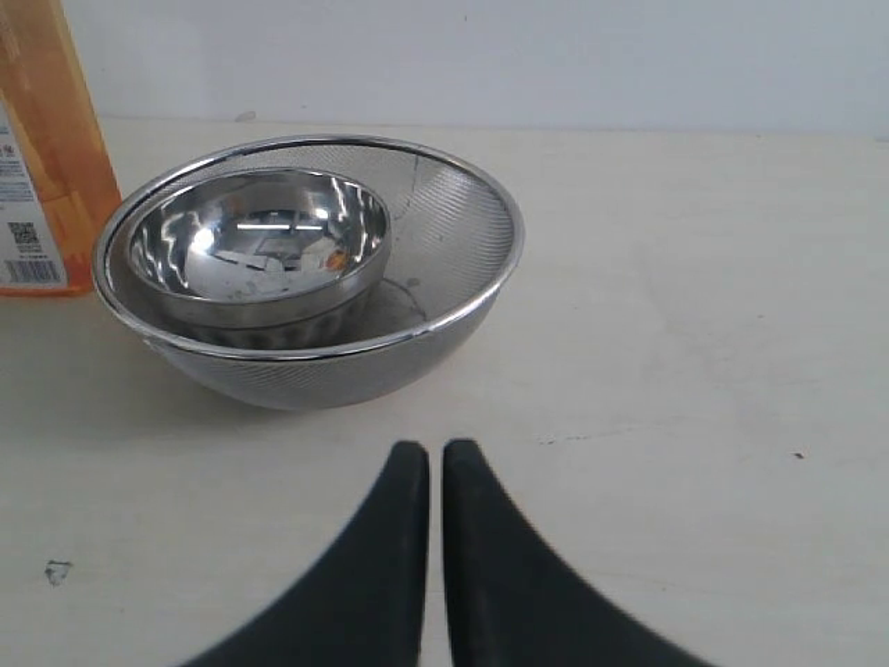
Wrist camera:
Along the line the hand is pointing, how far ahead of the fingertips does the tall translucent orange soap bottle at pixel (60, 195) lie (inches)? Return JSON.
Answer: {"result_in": 11.9}
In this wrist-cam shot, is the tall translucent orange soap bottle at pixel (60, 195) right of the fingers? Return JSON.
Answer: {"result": false}
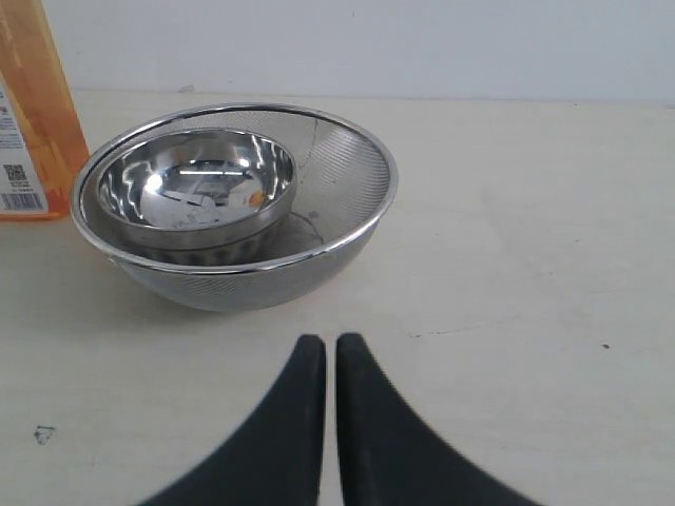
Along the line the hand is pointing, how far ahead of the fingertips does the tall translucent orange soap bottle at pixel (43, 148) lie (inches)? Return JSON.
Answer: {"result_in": 11.9}
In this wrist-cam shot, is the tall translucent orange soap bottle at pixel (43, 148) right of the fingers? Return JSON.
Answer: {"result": false}
